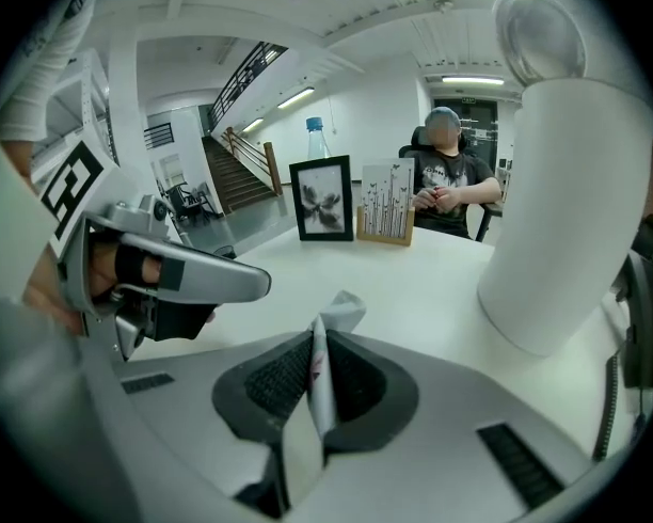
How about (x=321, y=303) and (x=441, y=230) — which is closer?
(x=321, y=303)

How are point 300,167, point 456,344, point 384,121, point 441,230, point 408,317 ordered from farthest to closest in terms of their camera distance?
point 384,121 > point 441,230 > point 300,167 > point 408,317 > point 456,344

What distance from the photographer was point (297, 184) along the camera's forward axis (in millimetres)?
281

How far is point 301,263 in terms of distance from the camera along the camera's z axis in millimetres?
269

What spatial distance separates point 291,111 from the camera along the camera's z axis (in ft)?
11.03

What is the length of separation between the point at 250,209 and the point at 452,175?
3.22 meters

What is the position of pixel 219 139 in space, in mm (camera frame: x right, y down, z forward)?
(-3663, -4166, 4080)

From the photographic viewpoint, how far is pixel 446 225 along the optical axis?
25.40 inches

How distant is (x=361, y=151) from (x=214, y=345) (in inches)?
155.31

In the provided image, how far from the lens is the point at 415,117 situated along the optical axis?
2.08 meters

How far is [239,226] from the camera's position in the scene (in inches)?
87.31

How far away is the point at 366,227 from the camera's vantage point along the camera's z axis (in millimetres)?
296

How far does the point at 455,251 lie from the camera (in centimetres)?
23.0

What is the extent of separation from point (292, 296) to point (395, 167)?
25.7 centimetres

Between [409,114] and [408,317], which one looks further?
[409,114]

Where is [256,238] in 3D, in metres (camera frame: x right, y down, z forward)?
(-0.807, -0.263, 1.768)

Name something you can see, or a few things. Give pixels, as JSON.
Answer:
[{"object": "tea bag", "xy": [339, 308]}]

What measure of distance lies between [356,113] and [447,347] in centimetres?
405.5
